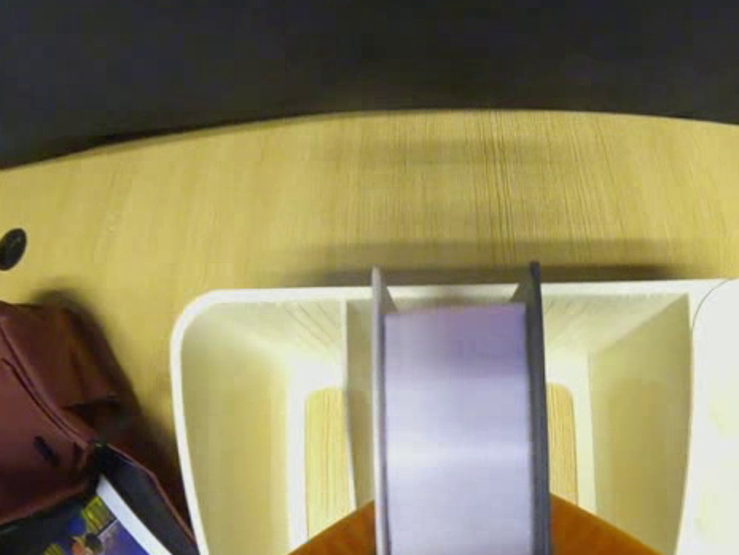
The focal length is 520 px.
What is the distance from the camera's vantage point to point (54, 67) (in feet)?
0.987

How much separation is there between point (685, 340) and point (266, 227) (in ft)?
1.115

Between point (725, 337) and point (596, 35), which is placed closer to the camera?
point (725, 337)

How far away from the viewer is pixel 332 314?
0.248 meters

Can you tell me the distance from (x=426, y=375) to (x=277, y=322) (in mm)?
142

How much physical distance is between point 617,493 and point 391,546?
26.0cm

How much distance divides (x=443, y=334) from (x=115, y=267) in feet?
1.334

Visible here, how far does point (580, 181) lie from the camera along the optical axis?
417mm

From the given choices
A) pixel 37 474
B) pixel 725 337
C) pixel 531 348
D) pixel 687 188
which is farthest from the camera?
pixel 687 188

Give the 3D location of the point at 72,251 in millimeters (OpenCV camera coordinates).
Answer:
(-304, -32, 459)

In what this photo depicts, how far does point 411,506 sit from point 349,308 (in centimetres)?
12.4

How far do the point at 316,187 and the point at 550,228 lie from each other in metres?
0.205

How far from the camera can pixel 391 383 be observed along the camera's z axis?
0.132m

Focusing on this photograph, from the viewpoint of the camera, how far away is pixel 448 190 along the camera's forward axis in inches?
16.83

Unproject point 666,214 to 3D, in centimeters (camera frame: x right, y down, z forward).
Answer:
(26.0, -6.6, 39.7)

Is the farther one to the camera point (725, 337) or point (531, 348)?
point (725, 337)

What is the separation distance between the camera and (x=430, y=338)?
0.136 meters

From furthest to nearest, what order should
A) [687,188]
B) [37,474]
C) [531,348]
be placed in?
1. [687,188]
2. [37,474]
3. [531,348]

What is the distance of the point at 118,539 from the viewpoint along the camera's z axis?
32.1 centimetres

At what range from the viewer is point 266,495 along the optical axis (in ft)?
1.094

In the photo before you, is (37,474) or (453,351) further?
(37,474)

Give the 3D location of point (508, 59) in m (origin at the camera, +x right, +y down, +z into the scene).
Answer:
(0.091, -0.171, 0.315)

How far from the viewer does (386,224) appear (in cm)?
42.4
